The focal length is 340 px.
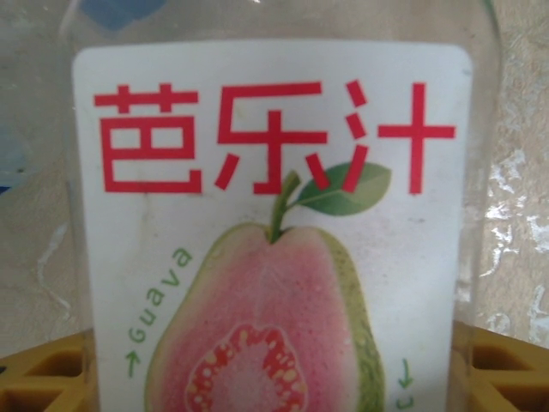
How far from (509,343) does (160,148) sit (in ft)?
0.258

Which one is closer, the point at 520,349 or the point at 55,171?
the point at 520,349

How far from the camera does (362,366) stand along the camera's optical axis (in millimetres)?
51

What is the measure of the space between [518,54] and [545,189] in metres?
0.035

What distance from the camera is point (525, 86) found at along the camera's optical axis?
8.2 cm

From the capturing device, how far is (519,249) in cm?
8.9

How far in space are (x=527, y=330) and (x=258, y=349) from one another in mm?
85

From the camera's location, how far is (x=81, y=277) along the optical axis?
92mm

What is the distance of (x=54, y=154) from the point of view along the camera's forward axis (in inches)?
3.65

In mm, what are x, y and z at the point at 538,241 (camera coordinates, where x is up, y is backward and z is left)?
(-10, -89, -72)

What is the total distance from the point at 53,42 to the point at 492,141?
0.118 meters

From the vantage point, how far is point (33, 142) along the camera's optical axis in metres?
0.093

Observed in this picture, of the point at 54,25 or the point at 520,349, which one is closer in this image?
the point at 520,349

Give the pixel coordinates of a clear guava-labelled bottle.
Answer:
[266,214]

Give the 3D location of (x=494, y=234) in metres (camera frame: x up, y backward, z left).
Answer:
(-0.008, -0.089, -0.060)

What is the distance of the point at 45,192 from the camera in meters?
0.094

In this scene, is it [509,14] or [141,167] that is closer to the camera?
[141,167]

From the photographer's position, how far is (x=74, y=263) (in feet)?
0.314
